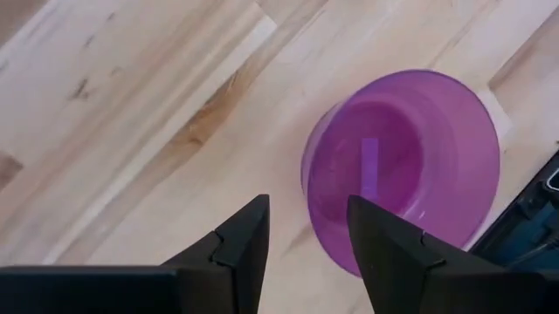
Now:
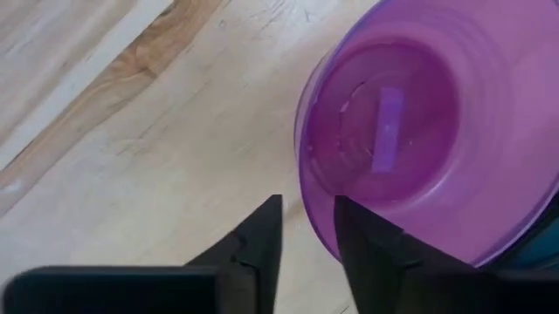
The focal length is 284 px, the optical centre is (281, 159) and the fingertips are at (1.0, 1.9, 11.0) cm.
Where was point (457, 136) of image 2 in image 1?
[422, 171]
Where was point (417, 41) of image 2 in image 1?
[388, 104]
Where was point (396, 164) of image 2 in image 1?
[379, 193]
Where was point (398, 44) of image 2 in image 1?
[375, 107]
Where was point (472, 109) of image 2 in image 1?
[428, 150]
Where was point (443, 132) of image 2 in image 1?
[411, 168]
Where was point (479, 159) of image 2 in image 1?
[438, 187]
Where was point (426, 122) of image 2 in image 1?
[397, 161]
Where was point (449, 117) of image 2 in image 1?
[413, 156]
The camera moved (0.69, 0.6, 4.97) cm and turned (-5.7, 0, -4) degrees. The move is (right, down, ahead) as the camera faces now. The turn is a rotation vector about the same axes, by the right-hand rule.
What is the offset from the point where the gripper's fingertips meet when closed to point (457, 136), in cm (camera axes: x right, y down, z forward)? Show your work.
In image 1: (422, 171)
Lens distortion: small
With the camera's turn undone = (422, 171) rotated by (5.7, 0, 4) degrees = (422, 153)
Parallax in x = 422 − 457 = -35 px
Pixels from centre = 422 − 281 = 141 px
Depth = (focal length × move right − pixels from centre × move ahead) / parallax = (284 × 0.69 − 141 × 4.97) / (-35) = (195.96 − 700.77) / (-35) = -504.81 / (-35) = 14.4 cm
Right of the camera = (x − centre x) × depth / focal length = (457 − 281) × 14.4 / 284 = 8.9 cm
Down from the camera = (y − centre y) × depth / focal length = (136 − 159) × 14.4 / 284 = -1.2 cm
Offset = (right, down, depth) − fingertips = (8.9, -1.2, 14.4) − (1.0, 1.9, 11.0) = (7.9, -3.1, 3.4) cm
Between the fingers? no
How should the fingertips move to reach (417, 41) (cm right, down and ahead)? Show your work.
In image 1: (388, 104)
Lens distortion: small
With the camera's turn undone = (388, 104) rotated by (5.7, 0, 4) degrees = (395, 82)
Parallax in y = 82 − 41 = 41 px
Pixels from centre = 82 − 159 = -77 px
Depth = (focal length × move down − pixels from centre × move ahead) / parallax = (284 × 0.6 − (-77) × 4.97) / 41 = (170.4 − (-382.69)) / 41 = 553.09 / 41 = 13.5 cm
Right of the camera ≈ 6.6 cm
Down from the camera ≈ -5.7 cm
Offset = (right, down, depth) − fingertips = (6.6, -5.7, 13.5) − (1.0, 1.9, 11.0) = (5.6, -7.6, 2.5) cm
Between the fingers? no
